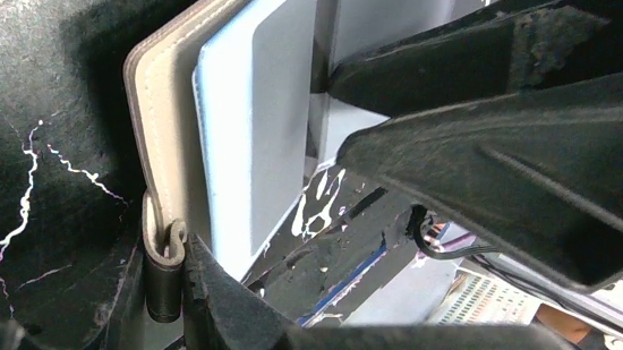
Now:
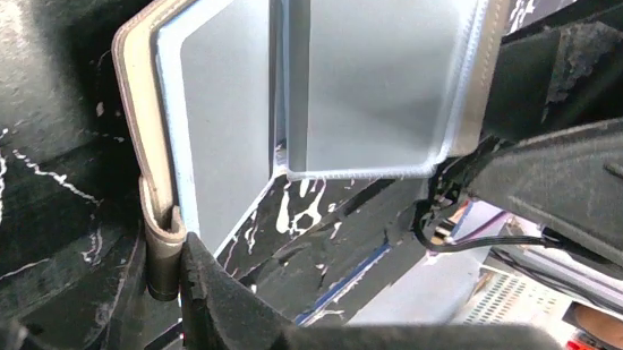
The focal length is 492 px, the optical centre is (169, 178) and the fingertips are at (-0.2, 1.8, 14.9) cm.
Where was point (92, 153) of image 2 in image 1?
[124, 152]
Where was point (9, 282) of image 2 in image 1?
[30, 290]
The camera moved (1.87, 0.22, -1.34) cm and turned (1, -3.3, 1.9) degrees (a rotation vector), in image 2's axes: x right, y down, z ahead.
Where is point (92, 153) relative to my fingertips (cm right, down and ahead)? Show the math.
In image 1: (124, 152)
Lens distortion: small
Corrected for the turn = (124, 152) rotated by (-1, 3.3, -1.9) degrees = (152, 162)
Shift in x = 152 - 92 = 60 px
Pixels from centre = 152 - 169 = -17 px
Depth = (focal length * move right - pixels from centre * move ahead) / shift = (492 * 1.87 - (-17) * (-1.34)) / 60 = (920.04 - 22.78) / 60 = 897.26 / 60 = 15.0 cm
Right of the camera = (x - centre x) * depth / focal length = (92 - 169) * 15.0 / 492 = -2.3 cm
Down from the camera = (y - centre y) * depth / focal length = (153 - 178) * 15.0 / 492 = -0.8 cm
Offset = (right, down, depth) - fingertips = (-2.3, -0.8, 15.0) - (-0.2, 1.8, 14.9) = (-2.1, -2.6, 0.1) cm
If I closed now, would that point be between the fingertips? no
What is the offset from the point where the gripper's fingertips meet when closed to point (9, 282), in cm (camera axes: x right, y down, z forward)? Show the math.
In image 1: (30, 290)
Lens distortion: small
Corrected for the turn = (30, 290) rotated by (-1, 3.3, -1.9) degrees = (63, 301)
Shift in x = 63 - 9 = 54 px
Pixels from centre = 63 - 169 = -106 px
Depth = (focal length * move right - pixels from centre * move ahead) / shift = (492 * 1.87 - (-106) * (-1.34)) / 54 = (920.04 - 142.04) / 54 = 778 / 54 = 14.4 cm
Right of the camera = (x - centre x) * depth / focal length = (9 - 169) * 14.4 / 492 = -4.7 cm
Down from the camera = (y - centre y) * depth / focal length = (282 - 178) * 14.4 / 492 = 3.0 cm
Offset = (right, down, depth) - fingertips = (-4.7, 3.0, 14.4) - (-0.2, 1.8, 14.9) = (-4.5, 1.2, -0.5) cm
If I closed now, would that point be between the fingertips? maybe
